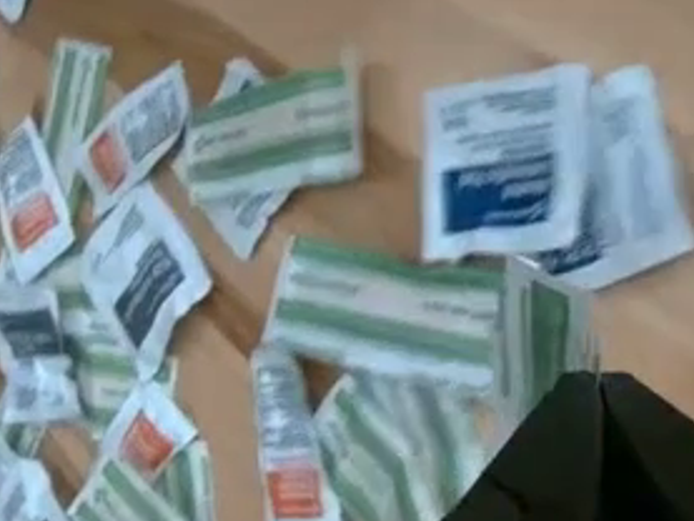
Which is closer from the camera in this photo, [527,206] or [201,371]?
[527,206]

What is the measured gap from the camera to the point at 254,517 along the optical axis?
27.7cm

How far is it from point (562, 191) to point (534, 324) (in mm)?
36

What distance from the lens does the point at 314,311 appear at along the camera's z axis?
0.850 feet

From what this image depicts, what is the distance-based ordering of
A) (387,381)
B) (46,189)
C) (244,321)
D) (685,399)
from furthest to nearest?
(46,189) > (244,321) > (387,381) > (685,399)

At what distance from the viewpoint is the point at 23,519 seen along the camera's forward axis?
352mm

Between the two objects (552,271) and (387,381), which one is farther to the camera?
(387,381)

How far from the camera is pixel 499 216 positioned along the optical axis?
21.5 centimetres

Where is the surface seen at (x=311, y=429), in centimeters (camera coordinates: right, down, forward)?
(-0.9, 5.3, 25.9)

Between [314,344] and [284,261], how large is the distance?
2.9 cm

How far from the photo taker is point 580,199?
0.199 metres

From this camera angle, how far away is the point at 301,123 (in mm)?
259

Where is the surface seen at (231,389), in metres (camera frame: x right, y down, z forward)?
(-0.036, 0.043, 0.286)

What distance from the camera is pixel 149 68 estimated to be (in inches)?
12.41

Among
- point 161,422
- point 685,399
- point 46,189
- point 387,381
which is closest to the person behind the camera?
point 685,399

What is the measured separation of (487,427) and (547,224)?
0.191 feet

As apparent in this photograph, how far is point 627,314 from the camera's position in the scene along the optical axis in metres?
0.194

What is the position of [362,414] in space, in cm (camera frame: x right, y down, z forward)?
(0.6, 4.6, 24.7)

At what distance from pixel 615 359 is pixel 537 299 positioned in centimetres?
2.6

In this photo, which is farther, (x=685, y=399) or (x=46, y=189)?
(x=46, y=189)

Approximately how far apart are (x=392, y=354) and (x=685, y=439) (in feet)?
0.538

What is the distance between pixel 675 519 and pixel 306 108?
0.210 metres

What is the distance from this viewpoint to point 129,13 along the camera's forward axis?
0.324 meters
